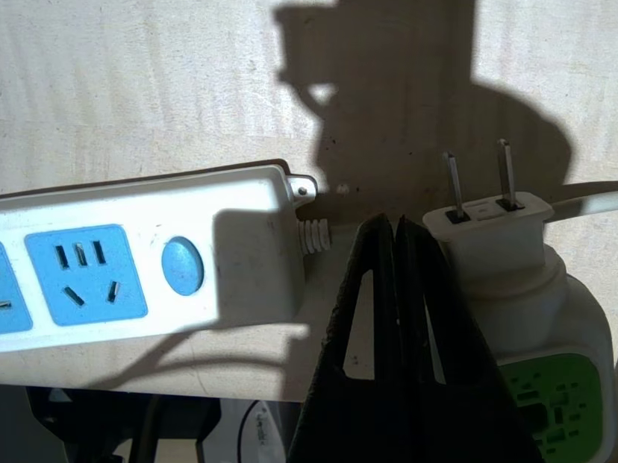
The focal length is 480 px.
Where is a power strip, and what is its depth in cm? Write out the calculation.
Location: (150, 258)
Edge pixels: (84, 189), (101, 340)
Size in pixels = √((101 - 84)² + (340 - 189)²) = 152 px
Real size ≈ 5.6 cm
Depth = focal length × real size / size in pixels = 480 × 5.6 / 152 = 17.7 cm
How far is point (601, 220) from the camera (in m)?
0.19
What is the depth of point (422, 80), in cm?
17.2
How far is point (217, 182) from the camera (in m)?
0.16
